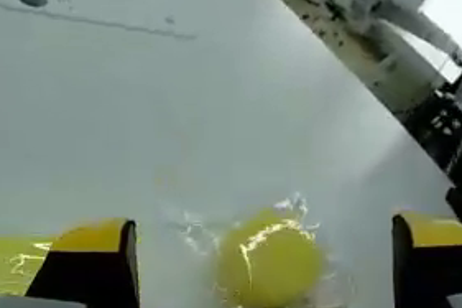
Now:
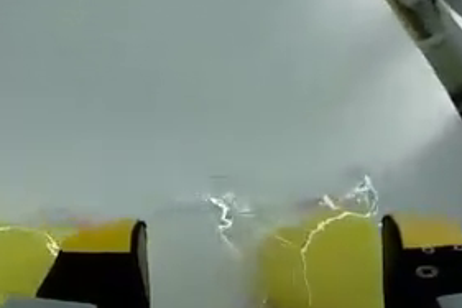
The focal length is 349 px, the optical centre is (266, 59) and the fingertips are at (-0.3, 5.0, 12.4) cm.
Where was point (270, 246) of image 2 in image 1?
[228, 248]
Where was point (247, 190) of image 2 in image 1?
[206, 209]
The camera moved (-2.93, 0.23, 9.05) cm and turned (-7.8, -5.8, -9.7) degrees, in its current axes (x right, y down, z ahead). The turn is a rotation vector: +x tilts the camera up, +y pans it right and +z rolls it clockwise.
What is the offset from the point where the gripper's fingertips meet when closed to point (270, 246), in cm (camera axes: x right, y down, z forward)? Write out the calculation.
In image 1: (228, 248)
Lens distortion: too large to triangulate
Depth: about 18.7 cm
Right of the camera: about 0.3 cm
Down from the camera: about 11.1 cm
Offset = (right, down, depth) - fingertips = (0.3, 11.1, 18.7) - (-0.3, 5.0, 12.4) = (0.6, 6.1, 6.3) cm
If I closed now, would that point be between the fingertips? no
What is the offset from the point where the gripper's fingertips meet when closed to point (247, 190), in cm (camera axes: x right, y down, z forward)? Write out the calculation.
In image 1: (206, 209)
Lens distortion: too large to triangulate
Depth: about 20.5 cm
Right of the camera: about -1.2 cm
Down from the camera: about 8.1 cm
Offset = (right, down, depth) - fingertips = (-1.2, 8.1, 20.5) - (-0.3, 5.0, 12.4) = (-0.9, 3.1, 8.1) cm
If I closed now, would that point be between the fingertips? no
